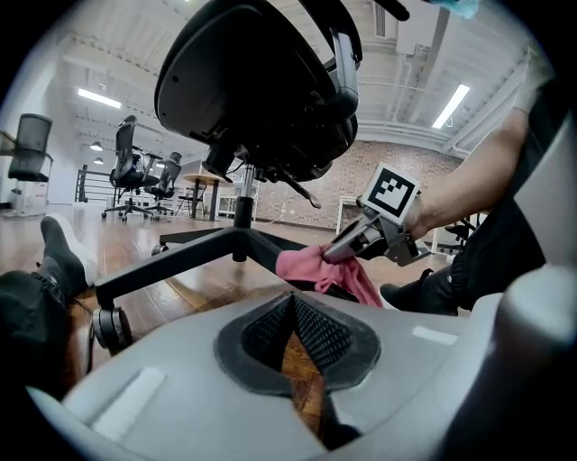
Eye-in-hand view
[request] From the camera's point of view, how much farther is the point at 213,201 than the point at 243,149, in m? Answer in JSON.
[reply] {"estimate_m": 2.029}
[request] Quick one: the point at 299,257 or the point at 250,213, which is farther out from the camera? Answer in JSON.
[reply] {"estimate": "point at 250,213"}
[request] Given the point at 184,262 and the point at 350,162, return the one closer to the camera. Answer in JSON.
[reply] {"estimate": "point at 184,262"}
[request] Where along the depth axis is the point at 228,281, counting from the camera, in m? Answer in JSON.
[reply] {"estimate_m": 0.381}
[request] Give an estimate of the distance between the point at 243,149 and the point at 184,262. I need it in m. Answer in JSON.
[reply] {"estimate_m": 0.310}
